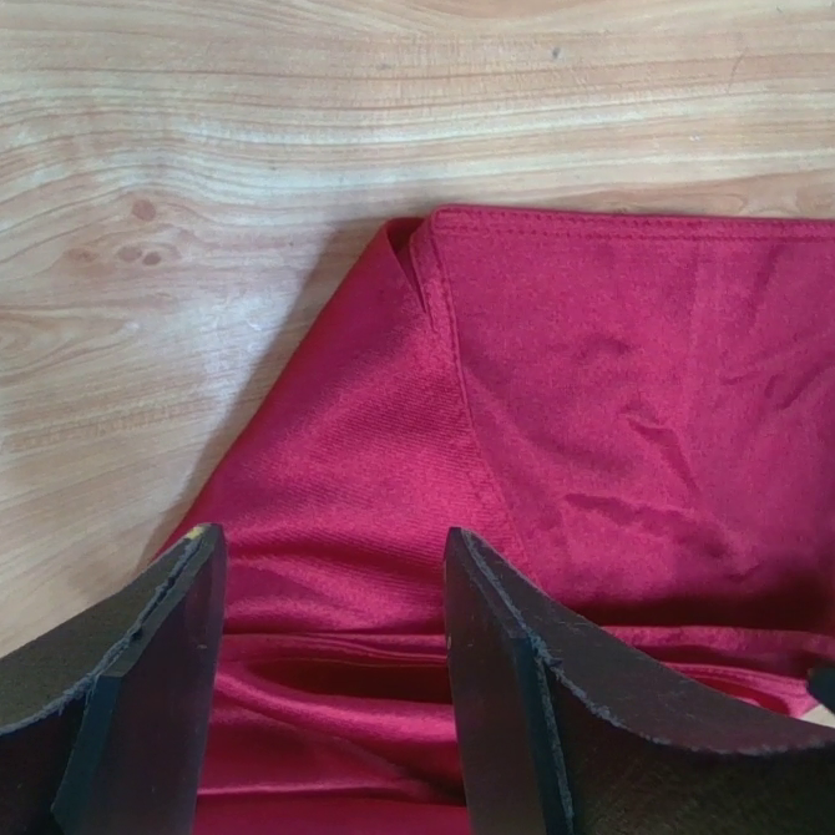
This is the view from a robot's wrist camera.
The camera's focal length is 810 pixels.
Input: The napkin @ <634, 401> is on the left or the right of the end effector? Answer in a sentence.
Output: With respect to the fingers, the napkin @ <634, 401> is located on the right.
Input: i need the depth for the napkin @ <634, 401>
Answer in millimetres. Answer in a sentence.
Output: As far as I can tell, the napkin @ <634, 401> is 263 millimetres from the camera.
